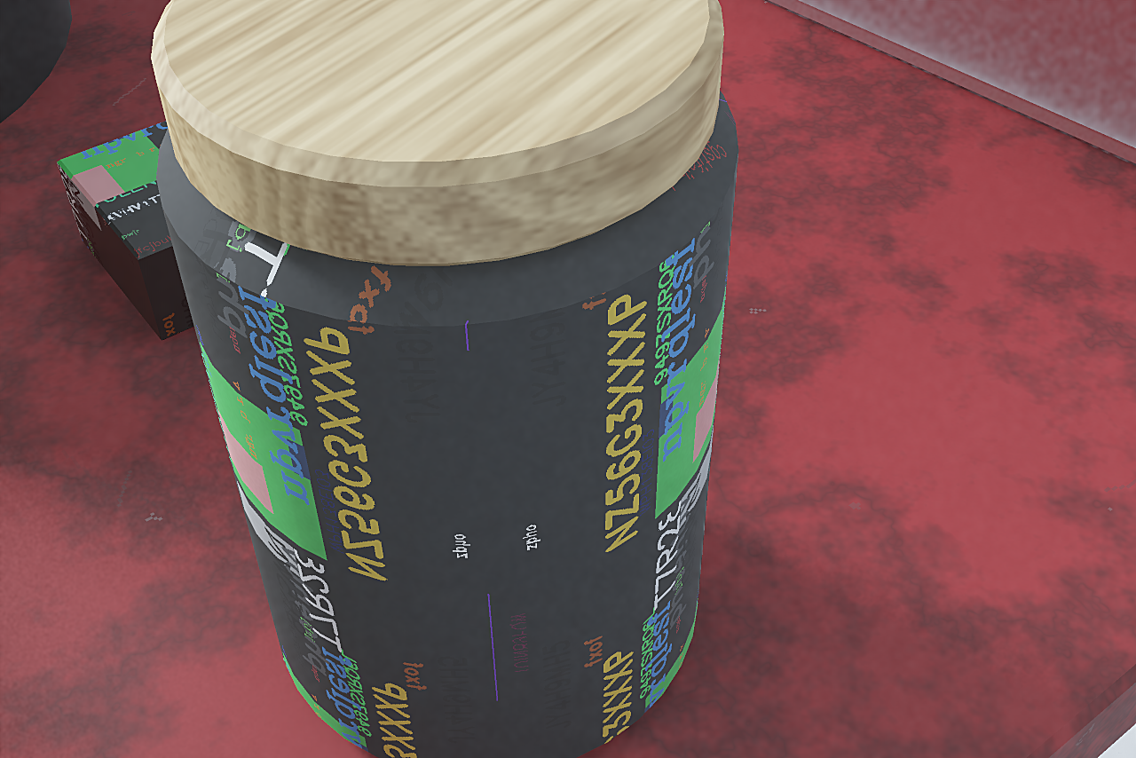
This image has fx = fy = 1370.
**Give me the range from the camera to the jar at column 461, row 344. I need it in centimetres.**
16.5 cm.

**Estimate the distance that separates the jar at column 461, row 344 and the point at column 526, row 682. I need it in centimetres.**
7.4 cm.

**What's the front-to-back distance from the point at column 685, row 225 to the point at column 766, row 708, relative to the camera, in centimetres?**
7.7 cm.

**How far away does the point at column 201, row 151 sit from the point where this was shot, in centimetres?**
16.4 cm.

**What's the depth of the point at column 526, row 682 in this frame, in centimetres?**
21.7 cm.

